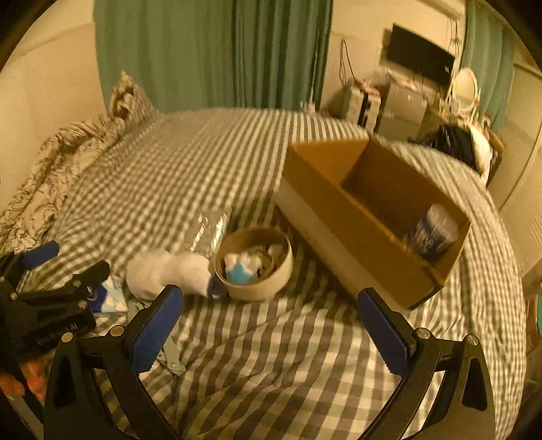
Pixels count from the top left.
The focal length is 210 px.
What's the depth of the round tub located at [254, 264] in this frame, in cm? It's 21.9 cm away.
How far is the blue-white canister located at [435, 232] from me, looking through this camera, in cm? Estimated at 20.5 cm.
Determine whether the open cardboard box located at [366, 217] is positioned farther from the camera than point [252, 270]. no
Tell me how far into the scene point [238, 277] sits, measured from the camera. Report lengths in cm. Its depth is about 21.3 cm.
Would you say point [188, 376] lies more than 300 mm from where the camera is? no
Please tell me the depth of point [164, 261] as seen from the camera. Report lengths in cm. Roughly 21.7 cm from the viewpoint.
